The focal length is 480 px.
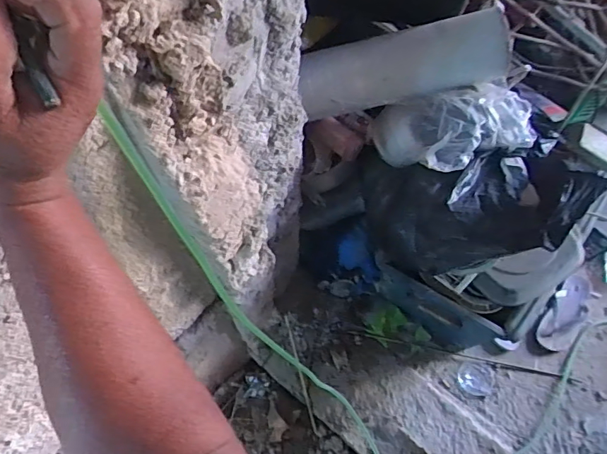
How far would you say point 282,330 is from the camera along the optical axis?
126.6 cm

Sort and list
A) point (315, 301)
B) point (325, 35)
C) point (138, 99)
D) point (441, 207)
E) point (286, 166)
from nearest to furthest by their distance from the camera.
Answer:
point (138, 99) → point (286, 166) → point (441, 207) → point (325, 35) → point (315, 301)

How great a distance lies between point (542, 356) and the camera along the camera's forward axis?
1.30 m

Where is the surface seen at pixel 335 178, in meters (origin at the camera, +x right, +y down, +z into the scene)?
(0.067, -0.102, 1.011)

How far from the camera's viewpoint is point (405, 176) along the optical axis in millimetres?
884

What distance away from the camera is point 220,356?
3.681 feet

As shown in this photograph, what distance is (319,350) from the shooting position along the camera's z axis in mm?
1299

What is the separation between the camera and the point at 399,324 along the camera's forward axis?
4.192 feet

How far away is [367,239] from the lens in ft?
3.91

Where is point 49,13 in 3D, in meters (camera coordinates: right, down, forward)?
(-0.119, -0.100, 0.226)

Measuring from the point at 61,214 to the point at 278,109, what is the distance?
42.0 cm

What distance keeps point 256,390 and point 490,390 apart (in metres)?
0.63

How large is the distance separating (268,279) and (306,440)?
0.59m

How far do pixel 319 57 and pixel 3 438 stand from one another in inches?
28.90

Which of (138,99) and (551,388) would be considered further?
(551,388)

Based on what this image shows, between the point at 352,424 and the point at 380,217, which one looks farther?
the point at 352,424

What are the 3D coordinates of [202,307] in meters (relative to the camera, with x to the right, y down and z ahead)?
(-0.174, 0.139, 0.825)

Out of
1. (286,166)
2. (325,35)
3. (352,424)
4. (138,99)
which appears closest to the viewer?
(138,99)

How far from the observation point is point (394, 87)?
2.695 ft

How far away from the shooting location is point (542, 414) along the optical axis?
1255mm

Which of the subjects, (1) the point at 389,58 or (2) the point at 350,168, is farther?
(2) the point at 350,168

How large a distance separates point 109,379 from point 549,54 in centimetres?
114.9

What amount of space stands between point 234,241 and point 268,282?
292mm
